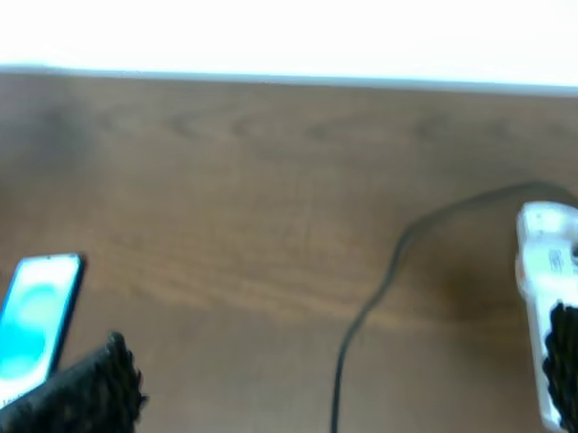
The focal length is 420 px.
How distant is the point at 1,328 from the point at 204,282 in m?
0.209

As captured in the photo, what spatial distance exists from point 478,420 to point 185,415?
256 mm

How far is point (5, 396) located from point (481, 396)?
0.434 m

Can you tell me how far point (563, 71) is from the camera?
1.628ft

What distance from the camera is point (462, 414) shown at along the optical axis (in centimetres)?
34.4

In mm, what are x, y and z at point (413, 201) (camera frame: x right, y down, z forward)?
(142, -17, 463)

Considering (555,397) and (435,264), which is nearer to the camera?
(555,397)

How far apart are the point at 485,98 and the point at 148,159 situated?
45.3cm

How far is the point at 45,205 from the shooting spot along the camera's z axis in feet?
1.783

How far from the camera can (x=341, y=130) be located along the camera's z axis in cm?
53.7

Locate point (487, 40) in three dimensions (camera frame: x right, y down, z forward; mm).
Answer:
(246, -219, 490)

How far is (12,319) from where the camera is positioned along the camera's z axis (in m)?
0.455

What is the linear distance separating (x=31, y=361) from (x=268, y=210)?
27.7 cm

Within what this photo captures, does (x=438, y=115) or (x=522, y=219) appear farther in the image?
(x=438, y=115)

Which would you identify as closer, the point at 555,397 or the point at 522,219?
the point at 555,397

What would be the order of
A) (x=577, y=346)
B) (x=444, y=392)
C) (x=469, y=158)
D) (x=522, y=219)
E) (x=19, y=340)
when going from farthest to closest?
(x=469, y=158), (x=19, y=340), (x=522, y=219), (x=444, y=392), (x=577, y=346)

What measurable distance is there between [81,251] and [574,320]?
1.675 ft

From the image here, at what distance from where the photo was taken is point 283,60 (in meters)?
0.584

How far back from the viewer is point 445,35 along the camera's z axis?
497 millimetres

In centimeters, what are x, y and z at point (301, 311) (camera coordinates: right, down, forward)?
(1.4, 9.5, 41.6)

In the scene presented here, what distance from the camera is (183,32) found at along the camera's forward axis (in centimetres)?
58.1

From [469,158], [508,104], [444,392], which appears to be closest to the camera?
[444,392]

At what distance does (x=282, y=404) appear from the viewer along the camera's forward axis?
1.226ft
